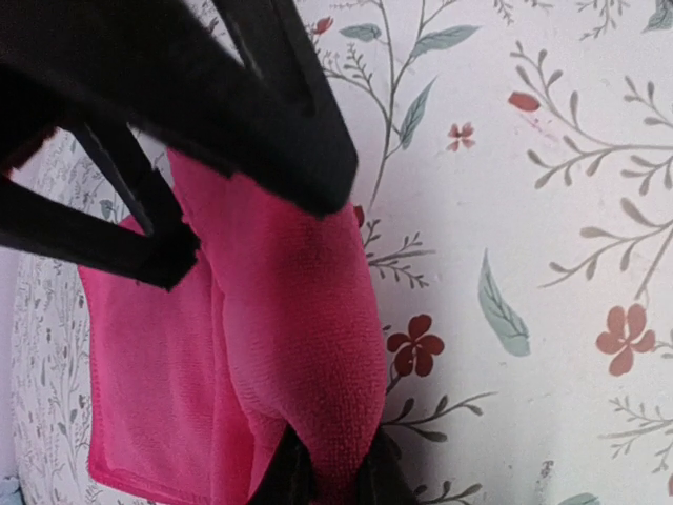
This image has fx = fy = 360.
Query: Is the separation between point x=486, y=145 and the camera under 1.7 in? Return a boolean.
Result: False
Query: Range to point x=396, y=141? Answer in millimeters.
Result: 122 mm.
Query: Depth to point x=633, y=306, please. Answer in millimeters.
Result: 74 mm.
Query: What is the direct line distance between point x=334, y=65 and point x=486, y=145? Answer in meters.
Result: 0.08 m.
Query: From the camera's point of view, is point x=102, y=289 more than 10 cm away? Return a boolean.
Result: True
